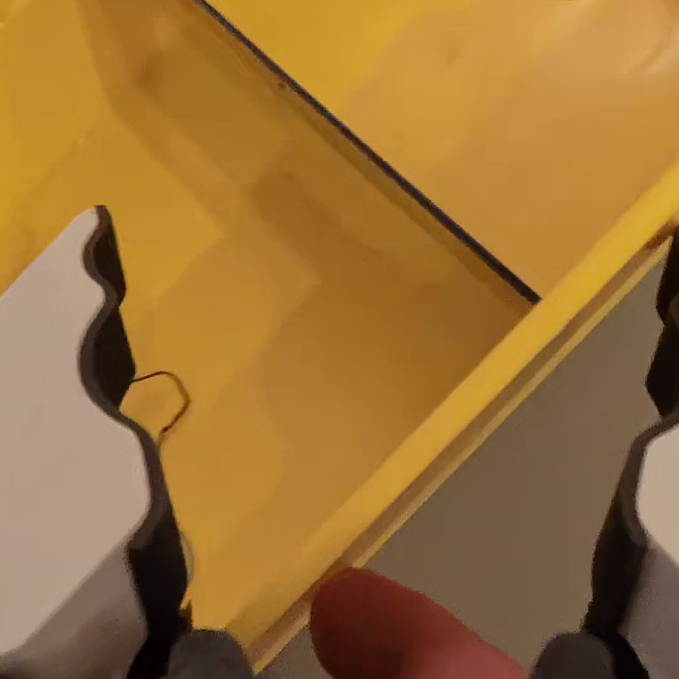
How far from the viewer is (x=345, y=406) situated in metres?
0.211

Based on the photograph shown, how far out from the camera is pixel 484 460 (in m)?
0.231

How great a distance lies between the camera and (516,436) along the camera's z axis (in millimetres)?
231

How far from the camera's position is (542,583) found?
21.7cm

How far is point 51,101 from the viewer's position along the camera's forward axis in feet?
0.804

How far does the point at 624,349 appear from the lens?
230 mm

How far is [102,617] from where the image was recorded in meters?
0.070

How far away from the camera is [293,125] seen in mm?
231
